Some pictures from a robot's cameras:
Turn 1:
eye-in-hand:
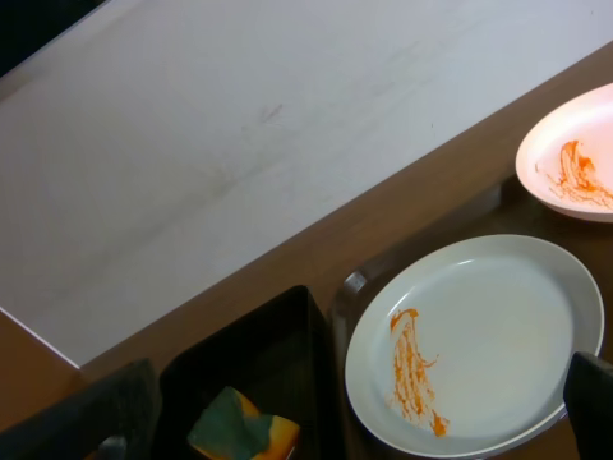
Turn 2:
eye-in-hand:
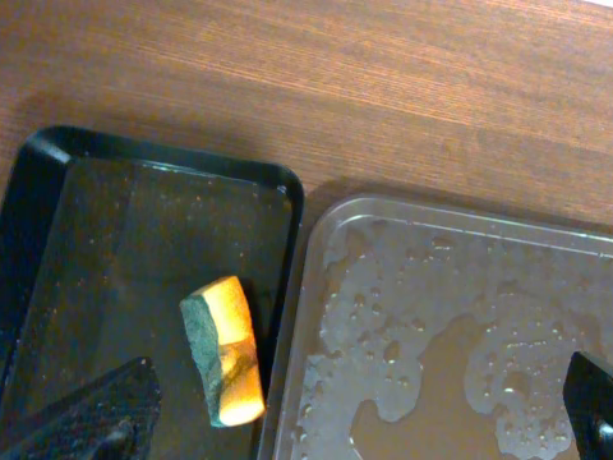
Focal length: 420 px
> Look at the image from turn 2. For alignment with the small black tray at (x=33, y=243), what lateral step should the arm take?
left by 230 millimetres
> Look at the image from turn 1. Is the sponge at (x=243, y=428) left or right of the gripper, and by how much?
left by 94 millimetres
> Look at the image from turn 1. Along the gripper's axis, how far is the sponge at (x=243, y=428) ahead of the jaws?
148 millimetres
